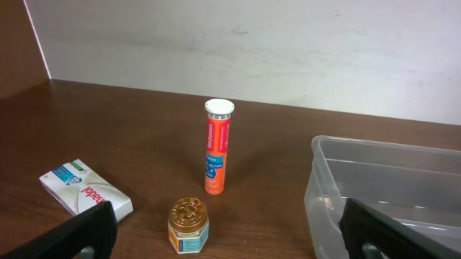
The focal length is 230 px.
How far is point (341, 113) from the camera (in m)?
0.616
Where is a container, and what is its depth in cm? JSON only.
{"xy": [218, 106], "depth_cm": 27.7}
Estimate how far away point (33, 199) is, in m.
0.301
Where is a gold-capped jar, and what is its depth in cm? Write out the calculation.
Position in the image: (188, 216)
Edges: (168, 225), (208, 225)
Apparent span = 208 - 168 = 40 px
Actual span ≈ 4.1 cm
Depth = focal length * actual span / apparent span = 230 * 4.1 / 40 = 23.6 cm
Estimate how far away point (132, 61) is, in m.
0.613
